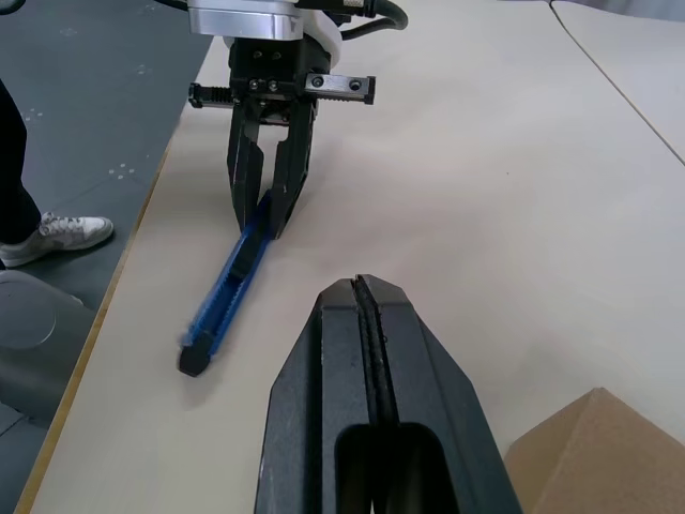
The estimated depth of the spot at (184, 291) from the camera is 8.1 inches.
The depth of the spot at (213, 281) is 8.3 inches.
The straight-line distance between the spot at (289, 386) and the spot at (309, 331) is 0.4 inches.
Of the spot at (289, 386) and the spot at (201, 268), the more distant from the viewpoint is the spot at (201, 268).
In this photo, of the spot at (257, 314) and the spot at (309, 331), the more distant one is the spot at (257, 314).
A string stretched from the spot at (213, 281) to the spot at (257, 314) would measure 1.2 inches.
